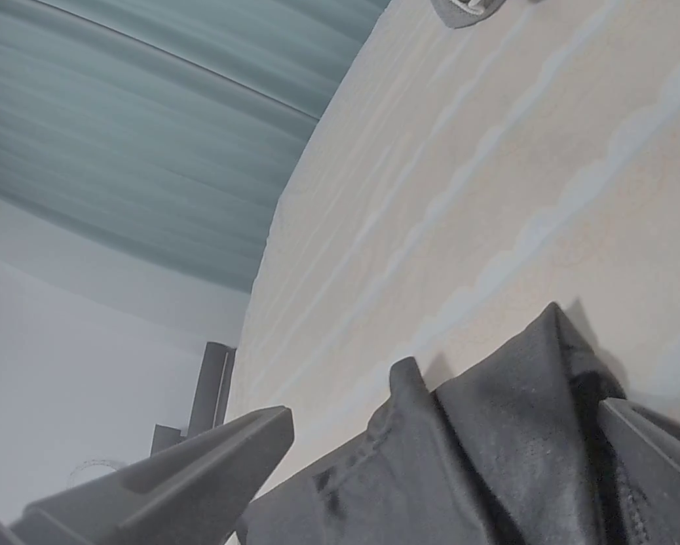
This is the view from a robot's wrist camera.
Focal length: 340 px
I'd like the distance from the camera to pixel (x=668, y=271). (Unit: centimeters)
7.1
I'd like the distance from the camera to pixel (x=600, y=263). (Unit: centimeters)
9.6
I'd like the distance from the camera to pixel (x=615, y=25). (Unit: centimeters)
10.0
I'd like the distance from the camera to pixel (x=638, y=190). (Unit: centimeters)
8.5
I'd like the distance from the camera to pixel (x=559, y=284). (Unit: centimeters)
11.2
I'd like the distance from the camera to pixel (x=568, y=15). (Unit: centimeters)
13.3
